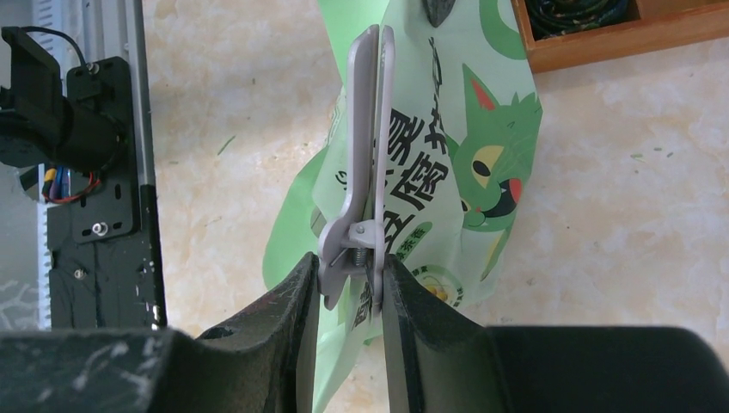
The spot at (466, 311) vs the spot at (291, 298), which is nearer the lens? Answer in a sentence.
The nearer to the camera, of the spot at (466, 311) and the spot at (291, 298), is the spot at (291, 298).
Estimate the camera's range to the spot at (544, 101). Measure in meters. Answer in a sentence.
The distance from the camera to the spot at (544, 101) is 0.337 m.
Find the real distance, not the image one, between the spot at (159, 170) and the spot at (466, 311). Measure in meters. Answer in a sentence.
distance from the spot at (159, 170) to the spot at (466, 311) is roughly 0.334 m
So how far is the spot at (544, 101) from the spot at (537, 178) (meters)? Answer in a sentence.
The spot at (537, 178) lies at a distance from the spot at (544, 101) of about 0.073 m.
